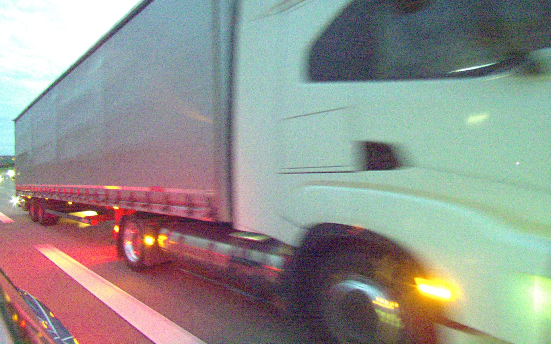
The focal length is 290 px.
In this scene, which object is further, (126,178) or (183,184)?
(126,178)

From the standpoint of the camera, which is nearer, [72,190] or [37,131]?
[72,190]

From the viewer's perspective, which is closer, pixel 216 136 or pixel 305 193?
pixel 305 193

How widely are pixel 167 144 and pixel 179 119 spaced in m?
0.46

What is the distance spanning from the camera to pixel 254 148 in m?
2.70

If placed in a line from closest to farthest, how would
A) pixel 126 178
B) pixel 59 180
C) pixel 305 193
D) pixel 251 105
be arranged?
pixel 305 193 → pixel 251 105 → pixel 126 178 → pixel 59 180

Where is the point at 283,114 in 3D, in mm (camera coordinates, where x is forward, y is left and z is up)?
(2510, -109, 484)

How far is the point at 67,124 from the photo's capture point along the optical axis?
6652 mm

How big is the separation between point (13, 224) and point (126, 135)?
8062 millimetres

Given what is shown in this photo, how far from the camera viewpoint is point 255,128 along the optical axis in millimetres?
2744

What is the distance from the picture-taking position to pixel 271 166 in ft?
8.45

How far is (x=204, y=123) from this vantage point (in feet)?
10.6

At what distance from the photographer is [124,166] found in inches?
179

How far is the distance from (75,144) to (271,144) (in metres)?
5.57

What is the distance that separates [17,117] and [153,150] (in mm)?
11147

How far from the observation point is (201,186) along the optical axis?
10.4 feet

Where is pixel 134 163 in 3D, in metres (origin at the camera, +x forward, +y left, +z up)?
(4.40, 2.10, 0.11)

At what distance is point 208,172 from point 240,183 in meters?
0.49

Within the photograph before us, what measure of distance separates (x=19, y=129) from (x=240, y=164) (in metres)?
12.7

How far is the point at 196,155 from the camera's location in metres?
3.39

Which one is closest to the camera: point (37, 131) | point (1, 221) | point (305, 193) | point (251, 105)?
point (305, 193)

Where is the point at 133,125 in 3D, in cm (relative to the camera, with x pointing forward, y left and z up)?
(442, 213, 68)

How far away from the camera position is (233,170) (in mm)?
2940
